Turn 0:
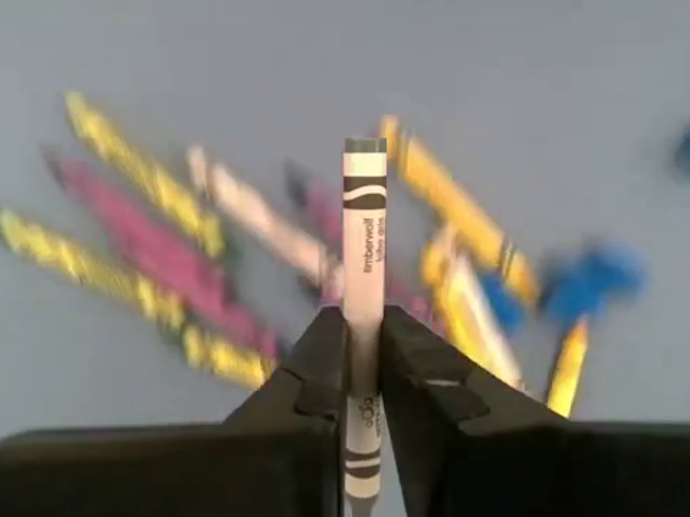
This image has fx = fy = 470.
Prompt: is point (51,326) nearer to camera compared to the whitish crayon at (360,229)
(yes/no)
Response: no

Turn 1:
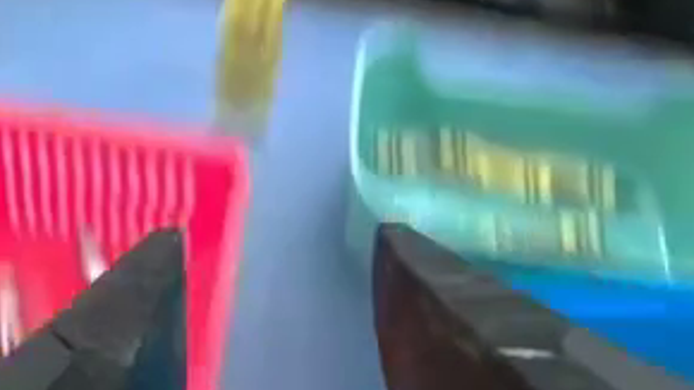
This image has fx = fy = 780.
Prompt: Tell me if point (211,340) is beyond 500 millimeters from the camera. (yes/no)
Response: no

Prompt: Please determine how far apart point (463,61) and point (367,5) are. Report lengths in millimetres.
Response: 59 millimeters

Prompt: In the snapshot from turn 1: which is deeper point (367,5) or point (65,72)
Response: point (367,5)

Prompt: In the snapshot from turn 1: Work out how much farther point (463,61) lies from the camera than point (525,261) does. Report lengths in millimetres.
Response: 140 millimeters

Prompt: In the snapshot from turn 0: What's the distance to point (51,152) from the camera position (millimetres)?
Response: 181 millimeters

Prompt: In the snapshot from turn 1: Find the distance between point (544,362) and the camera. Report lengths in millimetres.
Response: 73 millimeters

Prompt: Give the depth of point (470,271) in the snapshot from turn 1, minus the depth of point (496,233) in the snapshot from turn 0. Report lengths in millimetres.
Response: -100 millimeters

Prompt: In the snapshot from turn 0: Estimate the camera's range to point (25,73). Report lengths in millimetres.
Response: 181 millimeters

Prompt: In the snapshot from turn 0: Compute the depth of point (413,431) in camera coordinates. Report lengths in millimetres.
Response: 79 millimeters

